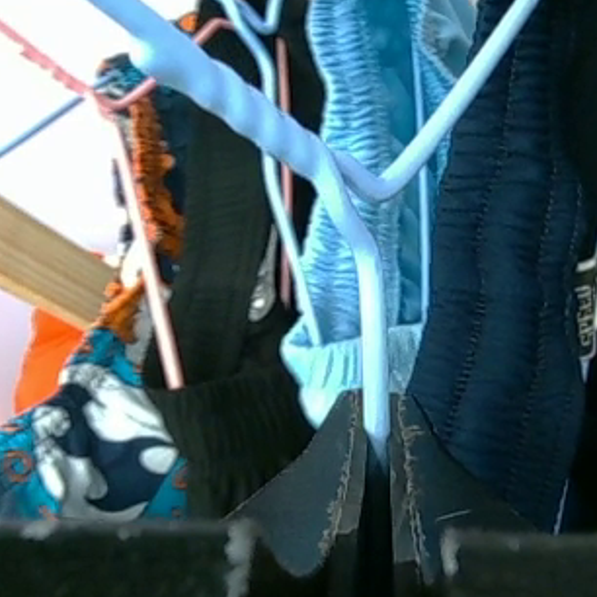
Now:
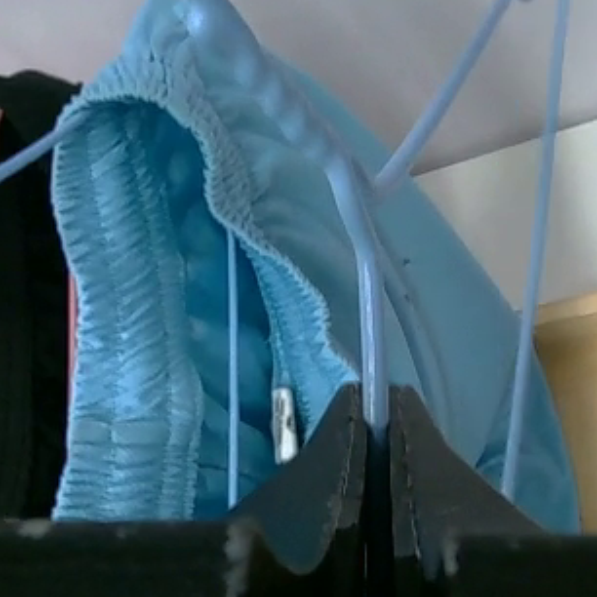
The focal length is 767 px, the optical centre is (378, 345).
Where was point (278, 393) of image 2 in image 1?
hidden
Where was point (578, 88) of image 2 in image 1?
out of view
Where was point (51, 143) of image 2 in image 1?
out of view
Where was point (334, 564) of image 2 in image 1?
on the gripper
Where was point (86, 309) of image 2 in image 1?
[329, 98]
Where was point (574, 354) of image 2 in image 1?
out of view
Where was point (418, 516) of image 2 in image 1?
on the gripper
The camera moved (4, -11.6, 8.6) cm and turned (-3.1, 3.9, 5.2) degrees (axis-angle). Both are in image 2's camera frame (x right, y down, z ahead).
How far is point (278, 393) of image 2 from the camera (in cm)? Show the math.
Match in image 1: hidden, so can't triangulate
Depth ≈ 30.4 cm
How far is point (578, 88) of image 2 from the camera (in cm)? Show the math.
Match in image 1: out of view, so can't triangulate
Depth ≈ 60.9 cm
